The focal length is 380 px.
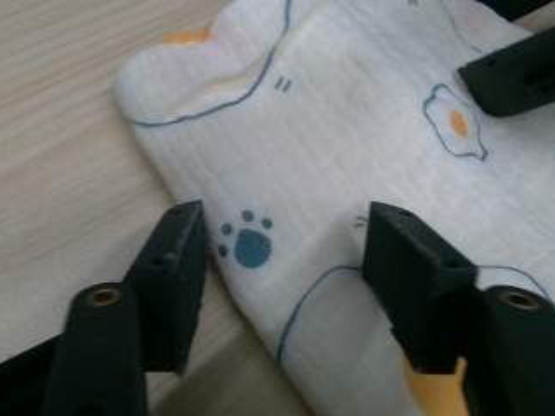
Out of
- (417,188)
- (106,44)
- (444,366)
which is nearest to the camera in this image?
(444,366)

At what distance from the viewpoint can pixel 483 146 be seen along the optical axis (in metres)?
0.13

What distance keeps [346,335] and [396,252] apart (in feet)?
0.10

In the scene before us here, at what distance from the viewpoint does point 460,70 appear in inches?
5.54

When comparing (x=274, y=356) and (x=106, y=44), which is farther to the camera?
(x=106, y=44)

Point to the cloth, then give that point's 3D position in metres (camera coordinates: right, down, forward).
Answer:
(337, 111), at (0.019, -0.032, 0.125)

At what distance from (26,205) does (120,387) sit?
0.09 metres

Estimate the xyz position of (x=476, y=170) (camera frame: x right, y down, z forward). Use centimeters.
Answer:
(6.3, -1.2, 12.4)

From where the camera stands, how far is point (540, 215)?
12.2 centimetres

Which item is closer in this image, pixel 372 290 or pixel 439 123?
pixel 372 290

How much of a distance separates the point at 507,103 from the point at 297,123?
0.07m

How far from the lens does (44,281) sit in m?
0.10

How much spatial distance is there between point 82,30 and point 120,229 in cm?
8.5

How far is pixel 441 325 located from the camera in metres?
0.07

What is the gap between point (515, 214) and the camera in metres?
0.12

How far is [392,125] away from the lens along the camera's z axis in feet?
0.41

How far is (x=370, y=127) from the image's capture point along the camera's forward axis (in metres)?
0.12

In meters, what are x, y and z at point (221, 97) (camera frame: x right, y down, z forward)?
(-0.018, -0.035, 0.120)
